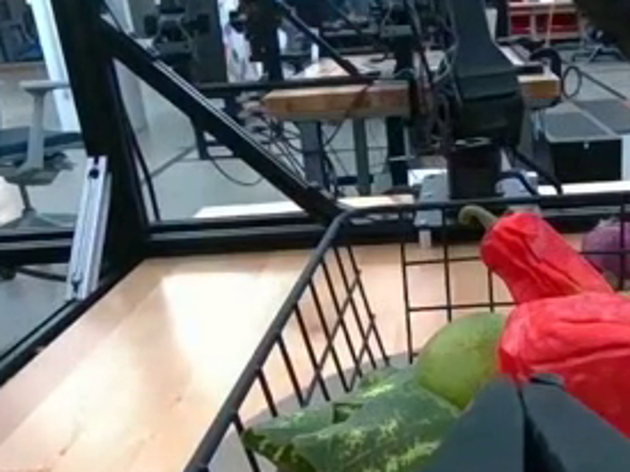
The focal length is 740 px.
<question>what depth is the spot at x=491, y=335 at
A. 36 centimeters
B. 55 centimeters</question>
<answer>A.</answer>
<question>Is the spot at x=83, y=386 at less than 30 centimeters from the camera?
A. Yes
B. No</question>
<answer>B.</answer>
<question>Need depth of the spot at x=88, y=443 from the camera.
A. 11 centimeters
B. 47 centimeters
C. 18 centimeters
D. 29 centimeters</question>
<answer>B.</answer>
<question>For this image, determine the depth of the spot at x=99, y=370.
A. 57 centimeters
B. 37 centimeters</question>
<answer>A.</answer>
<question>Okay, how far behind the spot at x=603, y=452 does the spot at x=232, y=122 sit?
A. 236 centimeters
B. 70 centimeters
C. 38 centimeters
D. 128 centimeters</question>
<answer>B.</answer>
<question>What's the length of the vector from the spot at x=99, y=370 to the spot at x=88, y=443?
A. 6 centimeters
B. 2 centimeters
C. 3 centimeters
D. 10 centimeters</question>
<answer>D.</answer>
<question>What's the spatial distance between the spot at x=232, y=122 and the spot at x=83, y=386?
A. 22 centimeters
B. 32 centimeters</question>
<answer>B.</answer>
